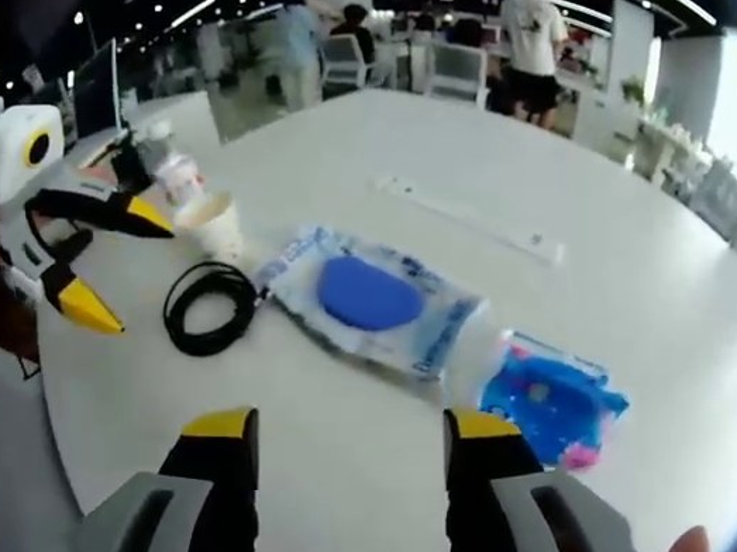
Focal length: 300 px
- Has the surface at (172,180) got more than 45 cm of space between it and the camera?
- nope
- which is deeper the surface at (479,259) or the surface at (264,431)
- The surface at (479,259) is further away.
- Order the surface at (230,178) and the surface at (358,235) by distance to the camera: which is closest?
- Going with the surface at (358,235).
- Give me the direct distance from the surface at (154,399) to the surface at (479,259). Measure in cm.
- Estimated: 37.8 cm.
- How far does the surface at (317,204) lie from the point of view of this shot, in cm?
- 41.3 cm from the camera.
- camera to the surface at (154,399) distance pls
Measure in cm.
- 21.4 cm or so.
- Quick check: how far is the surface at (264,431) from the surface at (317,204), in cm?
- Looks like 30.7 cm.
